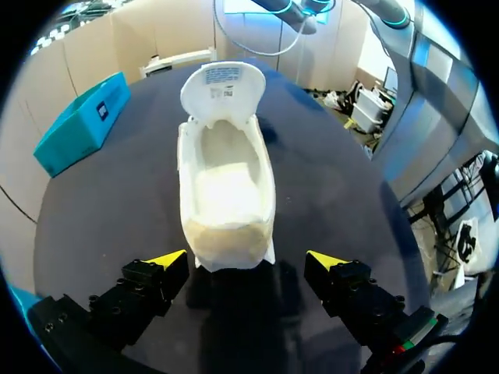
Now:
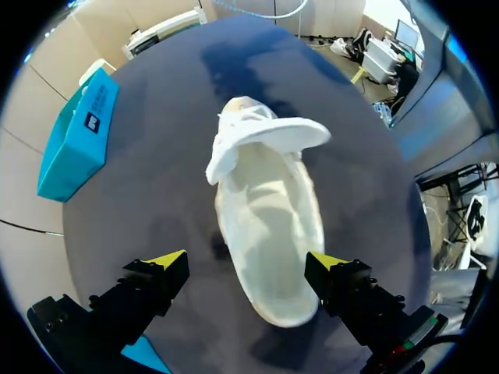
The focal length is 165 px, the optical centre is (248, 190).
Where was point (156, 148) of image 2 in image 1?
[149, 141]
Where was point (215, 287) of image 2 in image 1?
hidden
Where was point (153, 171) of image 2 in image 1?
[141, 157]
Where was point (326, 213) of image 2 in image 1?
[293, 203]
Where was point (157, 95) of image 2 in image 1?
[161, 106]
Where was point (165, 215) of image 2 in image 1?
[140, 191]
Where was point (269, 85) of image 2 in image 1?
hidden
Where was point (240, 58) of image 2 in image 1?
hidden
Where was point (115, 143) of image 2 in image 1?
[115, 136]
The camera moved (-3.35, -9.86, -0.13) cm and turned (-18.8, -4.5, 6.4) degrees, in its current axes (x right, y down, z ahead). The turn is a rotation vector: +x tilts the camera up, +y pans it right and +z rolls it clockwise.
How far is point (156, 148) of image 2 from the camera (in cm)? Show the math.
In image 1: (149, 141)
Lens distortion: too large to triangulate
Depth ≈ 27.8 cm
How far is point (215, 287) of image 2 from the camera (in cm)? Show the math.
In image 1: hidden, so can't triangulate
Depth ≈ 21.0 cm
